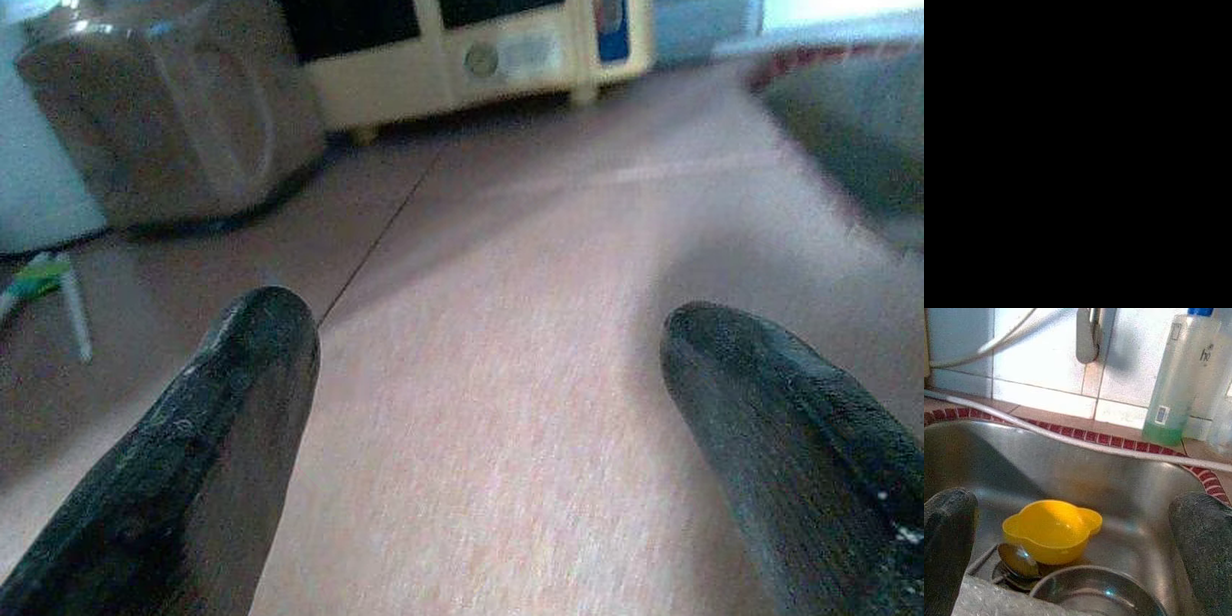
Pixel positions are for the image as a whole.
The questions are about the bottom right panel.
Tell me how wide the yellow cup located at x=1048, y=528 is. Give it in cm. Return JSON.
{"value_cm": 10.8}
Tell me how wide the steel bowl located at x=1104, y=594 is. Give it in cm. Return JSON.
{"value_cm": 5.6}
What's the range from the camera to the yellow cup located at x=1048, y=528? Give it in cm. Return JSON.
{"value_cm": 44.2}
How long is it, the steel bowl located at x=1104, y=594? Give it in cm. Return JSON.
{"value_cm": 14.7}
